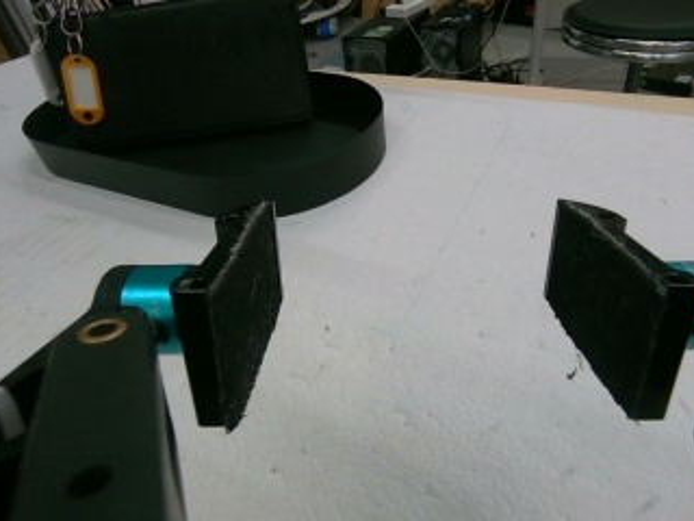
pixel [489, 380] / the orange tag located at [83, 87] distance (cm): 34.6
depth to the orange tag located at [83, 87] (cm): 35.0
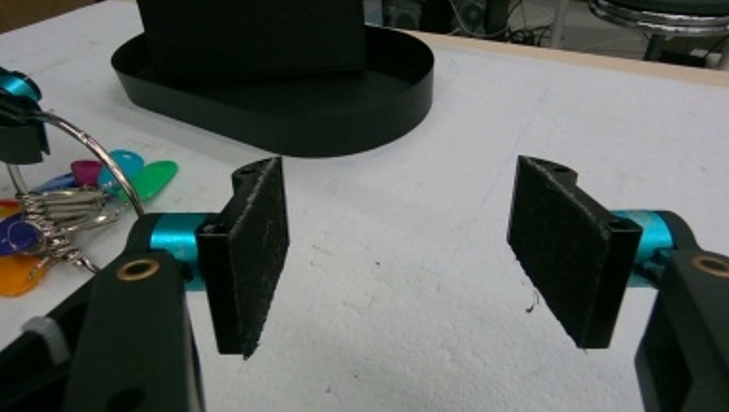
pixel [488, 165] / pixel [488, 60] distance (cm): 15.2
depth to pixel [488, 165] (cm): 24.5
